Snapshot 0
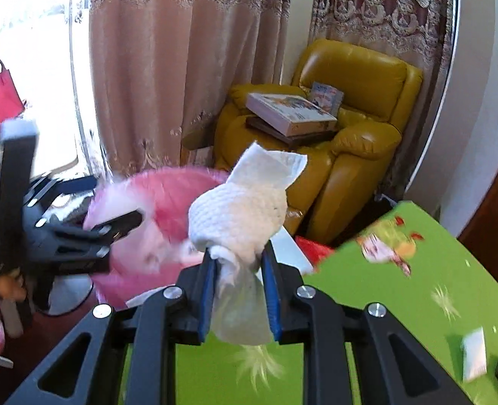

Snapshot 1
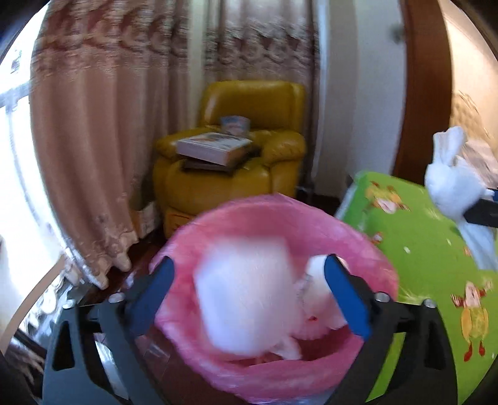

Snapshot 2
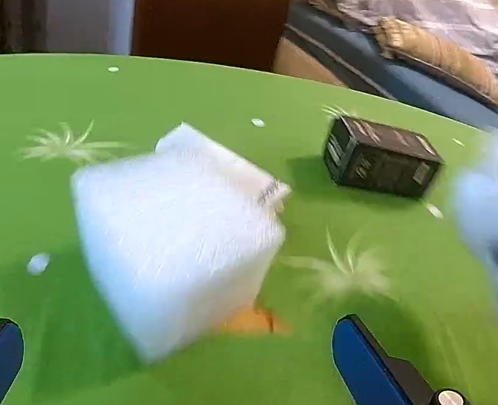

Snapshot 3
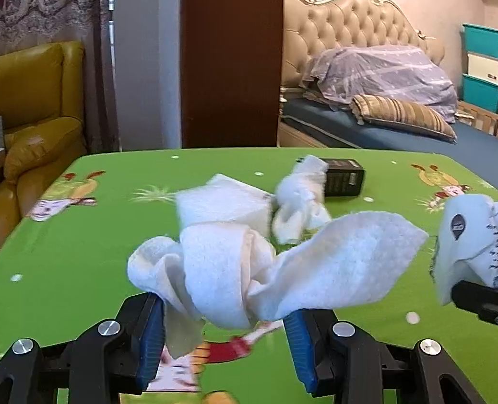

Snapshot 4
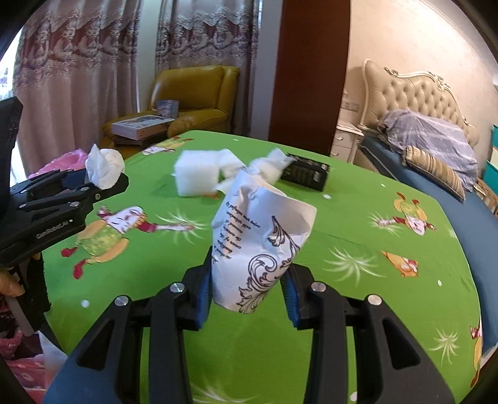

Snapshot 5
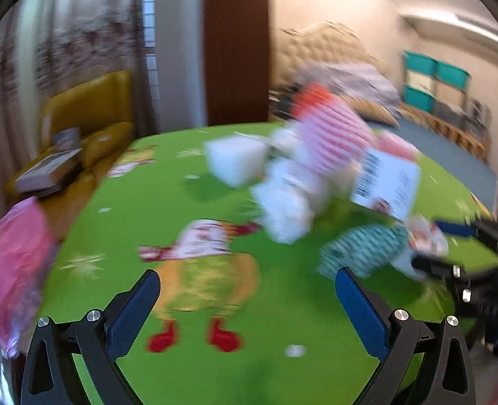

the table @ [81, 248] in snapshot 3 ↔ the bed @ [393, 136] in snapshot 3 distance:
128.6 cm
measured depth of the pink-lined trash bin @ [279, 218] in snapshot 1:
27.5 cm
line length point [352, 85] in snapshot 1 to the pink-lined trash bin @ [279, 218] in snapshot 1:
146.2 cm
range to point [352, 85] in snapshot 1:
111.2 cm
